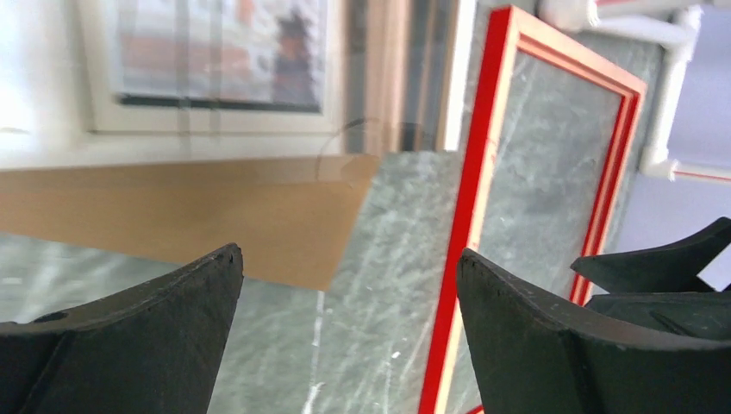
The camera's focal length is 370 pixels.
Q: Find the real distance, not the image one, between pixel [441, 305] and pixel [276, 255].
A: 18.5 cm
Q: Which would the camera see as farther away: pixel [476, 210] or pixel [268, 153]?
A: pixel [476, 210]
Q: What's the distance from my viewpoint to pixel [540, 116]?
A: 37.9 cm
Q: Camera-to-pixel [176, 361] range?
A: 9.6 cm
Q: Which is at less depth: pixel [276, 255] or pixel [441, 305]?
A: pixel [276, 255]
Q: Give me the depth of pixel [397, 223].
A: 28.8 cm
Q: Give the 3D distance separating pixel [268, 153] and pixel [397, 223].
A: 12.2 cm
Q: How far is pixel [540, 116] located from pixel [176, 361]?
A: 38.9 cm
